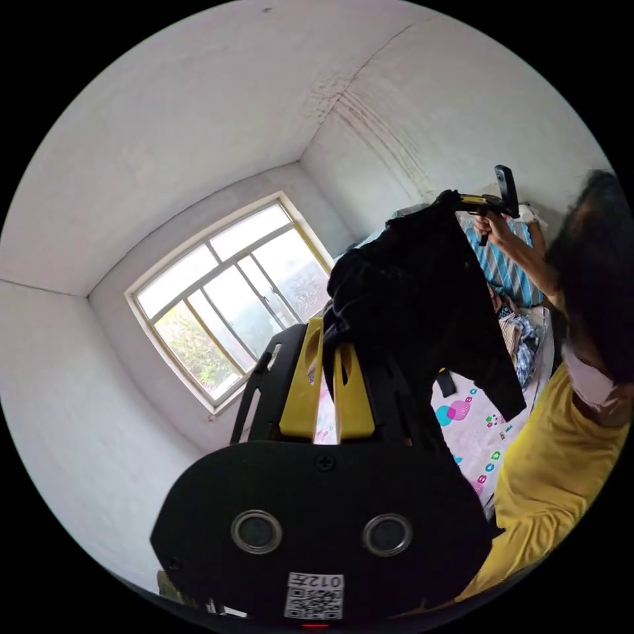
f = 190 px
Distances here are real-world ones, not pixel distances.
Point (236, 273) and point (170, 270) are 97 cm apart.
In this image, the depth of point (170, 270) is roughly 197 cm.
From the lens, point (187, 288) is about 207 cm away.
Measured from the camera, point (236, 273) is 229 cm away.
